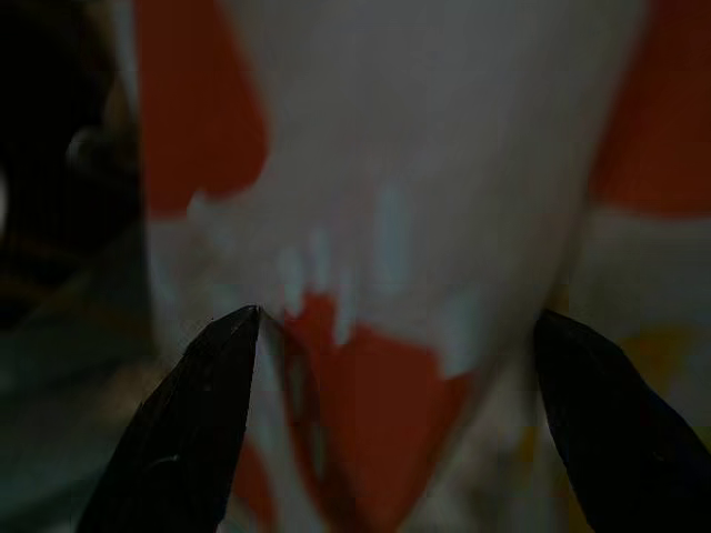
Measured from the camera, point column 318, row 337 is 10.9 centimeters away.
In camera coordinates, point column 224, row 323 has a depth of 10.1 centimeters.
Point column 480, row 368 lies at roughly 8.8 centimeters from the camera.
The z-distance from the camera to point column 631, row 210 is 8.8 centimeters.
